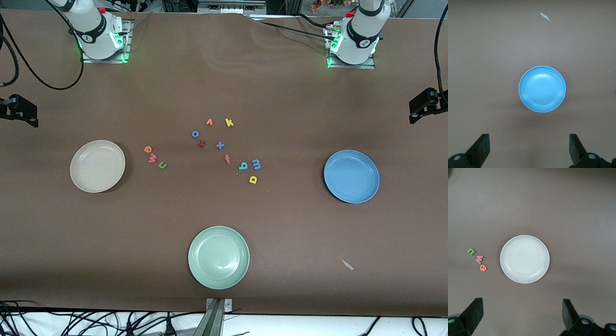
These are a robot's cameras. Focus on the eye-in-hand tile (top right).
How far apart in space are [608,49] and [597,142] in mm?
415

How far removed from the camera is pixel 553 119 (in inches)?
23.57

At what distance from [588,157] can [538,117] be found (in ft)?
1.674

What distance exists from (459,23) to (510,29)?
0.715ft

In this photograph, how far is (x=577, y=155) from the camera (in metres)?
0.118

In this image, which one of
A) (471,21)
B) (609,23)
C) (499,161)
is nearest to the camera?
(609,23)

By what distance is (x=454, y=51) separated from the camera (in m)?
0.598

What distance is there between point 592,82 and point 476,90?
50.4 centimetres

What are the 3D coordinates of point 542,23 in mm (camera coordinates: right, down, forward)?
(43, -252, 563)

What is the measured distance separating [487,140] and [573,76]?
19.46 inches

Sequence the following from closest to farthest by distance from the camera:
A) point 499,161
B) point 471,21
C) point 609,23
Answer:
point 609,23, point 471,21, point 499,161

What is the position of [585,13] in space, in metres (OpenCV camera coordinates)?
(0.220, -0.290, 0.548)

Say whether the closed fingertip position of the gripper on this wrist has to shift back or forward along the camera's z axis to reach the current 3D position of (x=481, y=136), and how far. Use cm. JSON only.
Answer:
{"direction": "back", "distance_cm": 2.2}

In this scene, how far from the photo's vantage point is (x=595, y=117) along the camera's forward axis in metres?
0.586

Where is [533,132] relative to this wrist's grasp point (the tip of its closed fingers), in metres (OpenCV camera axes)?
(0.010, 0.155, 0.447)

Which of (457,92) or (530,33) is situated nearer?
(530,33)

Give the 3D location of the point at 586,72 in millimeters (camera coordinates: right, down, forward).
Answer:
(235, -49, 570)

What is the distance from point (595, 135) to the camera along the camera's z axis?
23.36 inches

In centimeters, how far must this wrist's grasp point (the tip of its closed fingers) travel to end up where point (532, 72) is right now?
42.3

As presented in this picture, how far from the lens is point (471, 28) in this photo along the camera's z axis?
583 mm

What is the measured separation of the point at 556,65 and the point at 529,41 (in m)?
0.153

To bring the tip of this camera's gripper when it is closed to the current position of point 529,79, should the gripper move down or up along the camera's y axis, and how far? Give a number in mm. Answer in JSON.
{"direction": "up", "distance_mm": 83}

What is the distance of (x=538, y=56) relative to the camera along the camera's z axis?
0.577m

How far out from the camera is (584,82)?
22.63 inches

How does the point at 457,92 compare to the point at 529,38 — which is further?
the point at 457,92

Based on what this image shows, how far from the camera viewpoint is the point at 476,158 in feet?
0.398
